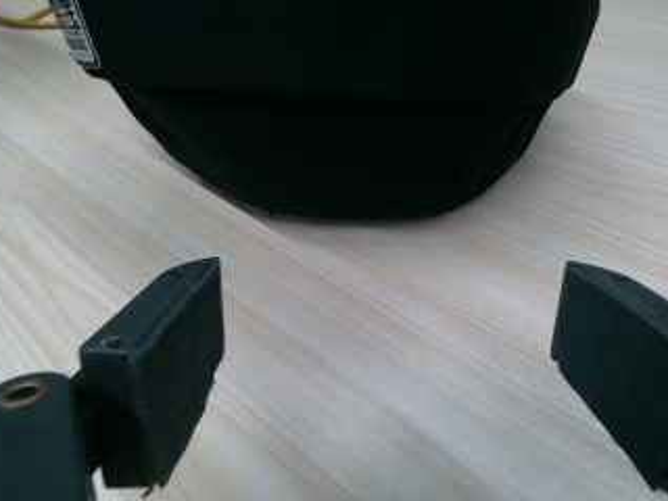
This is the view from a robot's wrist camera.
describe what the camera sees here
A black fabric item that looks like a cap sits on a light wood-grain surface, with two dark gripper fingers open in the foreground and a bit of yellow-orange cord at the top left.
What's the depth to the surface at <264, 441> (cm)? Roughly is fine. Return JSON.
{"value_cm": 13}
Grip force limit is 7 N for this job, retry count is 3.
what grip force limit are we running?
The grip force limit is 7 N.
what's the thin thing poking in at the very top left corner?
It looks like a yellow-orange cable or cord.
